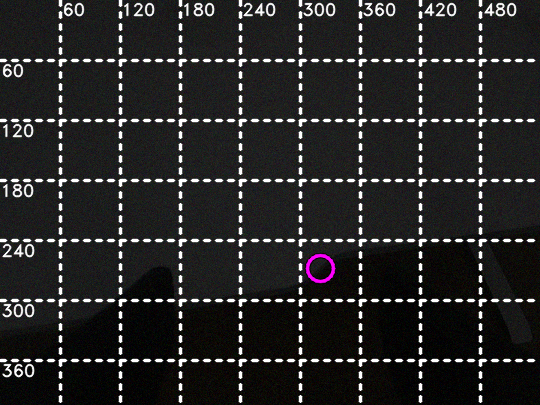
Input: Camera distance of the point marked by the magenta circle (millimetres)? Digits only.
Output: 380
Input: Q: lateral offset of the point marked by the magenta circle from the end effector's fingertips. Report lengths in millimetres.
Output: 43 to the right
